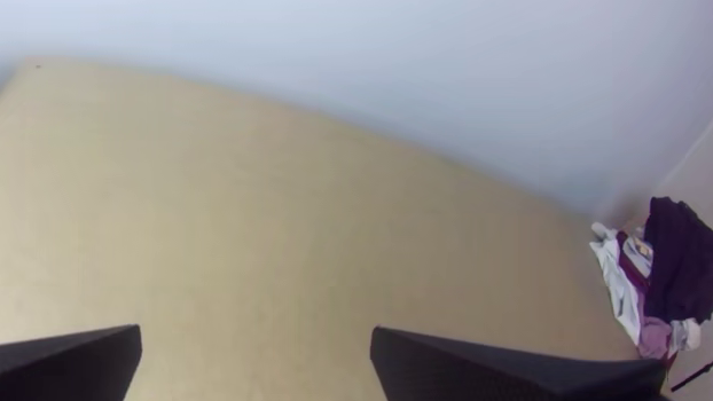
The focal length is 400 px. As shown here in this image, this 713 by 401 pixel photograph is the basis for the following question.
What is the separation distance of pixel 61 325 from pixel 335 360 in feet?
0.64

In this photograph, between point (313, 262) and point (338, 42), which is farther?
point (338, 42)

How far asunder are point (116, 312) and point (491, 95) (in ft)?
2.16

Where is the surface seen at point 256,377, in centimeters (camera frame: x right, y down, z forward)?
(-6.3, 11.8, 23.8)

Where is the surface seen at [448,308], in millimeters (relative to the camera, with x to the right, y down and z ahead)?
(95, 104, 377)

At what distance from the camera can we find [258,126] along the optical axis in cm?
42.8

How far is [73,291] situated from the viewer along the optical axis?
0.21 m

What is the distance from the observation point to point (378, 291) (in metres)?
0.35

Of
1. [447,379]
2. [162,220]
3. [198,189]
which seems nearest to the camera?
[447,379]

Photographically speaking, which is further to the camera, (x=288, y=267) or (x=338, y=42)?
(x=338, y=42)

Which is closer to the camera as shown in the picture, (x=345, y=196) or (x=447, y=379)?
(x=447, y=379)

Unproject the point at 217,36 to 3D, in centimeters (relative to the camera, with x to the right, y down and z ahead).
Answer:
(-18.6, -24.1, 50.9)

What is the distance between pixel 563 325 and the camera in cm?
47.8

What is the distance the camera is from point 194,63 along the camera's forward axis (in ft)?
1.73

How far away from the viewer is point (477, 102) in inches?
26.53

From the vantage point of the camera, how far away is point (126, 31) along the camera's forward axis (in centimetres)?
46.5

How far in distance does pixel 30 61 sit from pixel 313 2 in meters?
0.38

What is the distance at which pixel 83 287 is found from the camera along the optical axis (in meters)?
0.21

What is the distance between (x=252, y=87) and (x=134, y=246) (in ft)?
1.26

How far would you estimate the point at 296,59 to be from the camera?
56.1 cm

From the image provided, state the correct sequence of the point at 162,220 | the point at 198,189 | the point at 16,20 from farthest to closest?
1. the point at 16,20
2. the point at 198,189
3. the point at 162,220

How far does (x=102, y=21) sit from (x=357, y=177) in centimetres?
42.4

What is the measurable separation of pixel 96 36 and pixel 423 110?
0.54 metres
